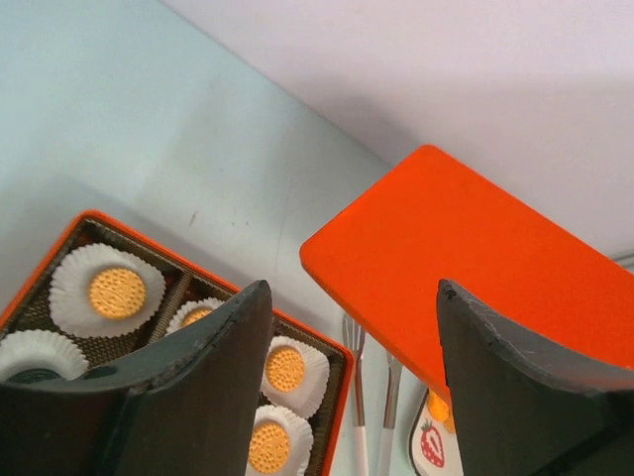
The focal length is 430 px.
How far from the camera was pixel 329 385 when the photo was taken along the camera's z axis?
494mm

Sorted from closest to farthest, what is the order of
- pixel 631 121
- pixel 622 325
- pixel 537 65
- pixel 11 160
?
pixel 622 325
pixel 11 160
pixel 537 65
pixel 631 121

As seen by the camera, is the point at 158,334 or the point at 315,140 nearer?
the point at 158,334

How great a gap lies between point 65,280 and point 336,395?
0.961ft

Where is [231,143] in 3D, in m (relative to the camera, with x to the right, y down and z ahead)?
(-0.109, -0.123, 0.564)

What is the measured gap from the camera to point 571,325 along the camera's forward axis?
335mm

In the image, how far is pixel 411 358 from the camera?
33.7 centimetres

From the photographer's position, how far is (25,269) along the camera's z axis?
38.9 centimetres

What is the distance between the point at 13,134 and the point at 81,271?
144 mm

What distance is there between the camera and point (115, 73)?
1.638 ft

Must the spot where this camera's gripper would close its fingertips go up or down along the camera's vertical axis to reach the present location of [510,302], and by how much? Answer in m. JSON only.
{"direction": "down", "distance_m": 0.038}

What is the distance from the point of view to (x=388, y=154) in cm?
71.8

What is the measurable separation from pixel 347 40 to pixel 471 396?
53.7 cm

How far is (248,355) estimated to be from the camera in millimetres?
119

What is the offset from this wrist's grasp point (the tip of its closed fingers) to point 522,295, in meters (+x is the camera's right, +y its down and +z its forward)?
(0.166, 0.031, 0.206)

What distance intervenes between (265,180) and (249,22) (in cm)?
20.4

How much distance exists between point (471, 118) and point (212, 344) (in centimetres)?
61.9

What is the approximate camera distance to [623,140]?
0.595m

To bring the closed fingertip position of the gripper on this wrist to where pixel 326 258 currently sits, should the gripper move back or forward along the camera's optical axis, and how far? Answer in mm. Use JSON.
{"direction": "forward", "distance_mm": 244}

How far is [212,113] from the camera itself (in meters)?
0.561

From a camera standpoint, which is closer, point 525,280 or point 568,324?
point 568,324

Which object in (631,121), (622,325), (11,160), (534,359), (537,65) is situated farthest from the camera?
(631,121)

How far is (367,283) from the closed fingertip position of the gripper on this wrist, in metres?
0.231

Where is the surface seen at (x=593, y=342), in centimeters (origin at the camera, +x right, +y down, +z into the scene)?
(22.7, 8.6, 32.6)

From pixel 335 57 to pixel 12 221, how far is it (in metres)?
0.412

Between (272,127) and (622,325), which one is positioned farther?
(272,127)

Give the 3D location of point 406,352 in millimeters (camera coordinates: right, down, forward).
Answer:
(74, 93, 340)
